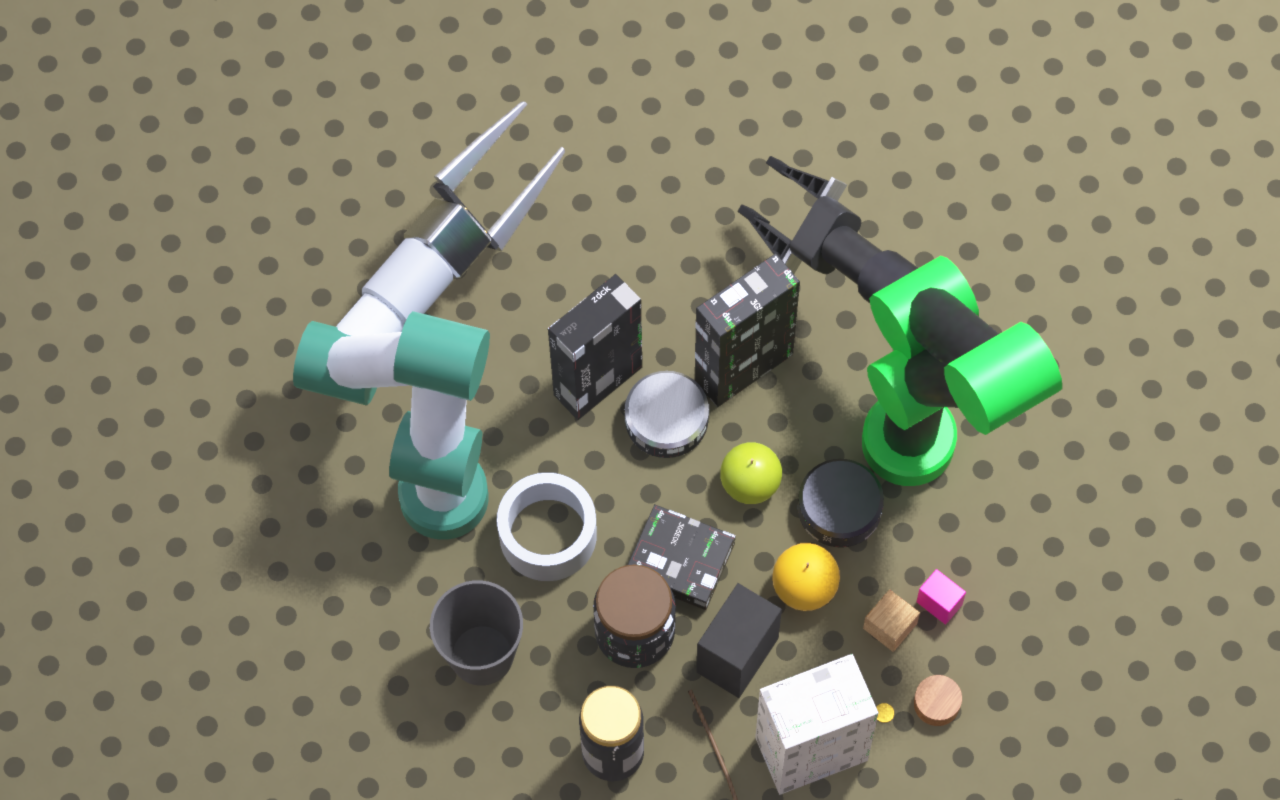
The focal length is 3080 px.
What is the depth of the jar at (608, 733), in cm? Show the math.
True span ~ 6.0 cm
Edge pixels: (580, 733), (643, 733)
Span in the image = 643 - 580 = 63 px
Distance = focal length * true span / span in the image = 3080 * 6.0 / 63 = 293.3 cm
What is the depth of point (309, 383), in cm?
303.4
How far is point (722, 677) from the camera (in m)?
2.999
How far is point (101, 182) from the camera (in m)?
3.248
